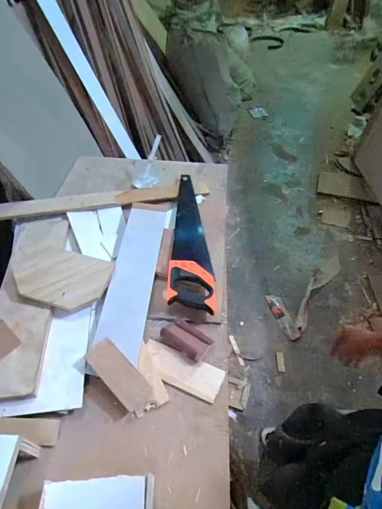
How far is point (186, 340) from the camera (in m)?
0.704
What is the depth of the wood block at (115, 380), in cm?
64.6
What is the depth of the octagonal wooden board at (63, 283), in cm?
75.1
